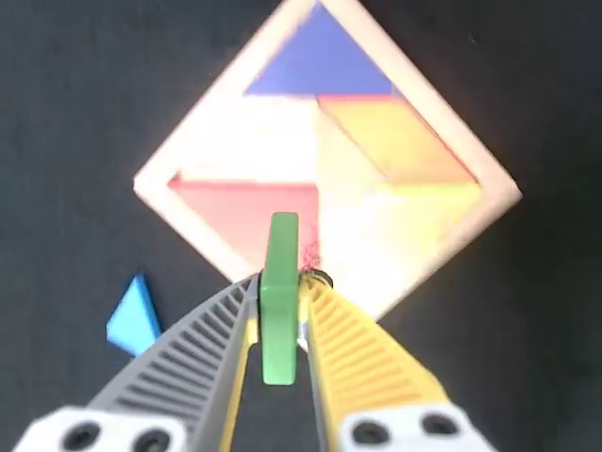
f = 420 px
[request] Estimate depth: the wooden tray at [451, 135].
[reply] 0.181 m.
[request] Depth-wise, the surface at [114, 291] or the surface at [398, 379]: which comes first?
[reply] The surface at [398, 379].
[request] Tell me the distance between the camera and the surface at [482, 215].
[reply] 0.189 m.
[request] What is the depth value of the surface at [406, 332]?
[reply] 0.211 m.
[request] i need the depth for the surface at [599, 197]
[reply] 0.183 m.
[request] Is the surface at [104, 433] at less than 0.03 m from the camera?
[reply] No.
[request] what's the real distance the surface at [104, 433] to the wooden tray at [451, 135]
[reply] 0.163 m.
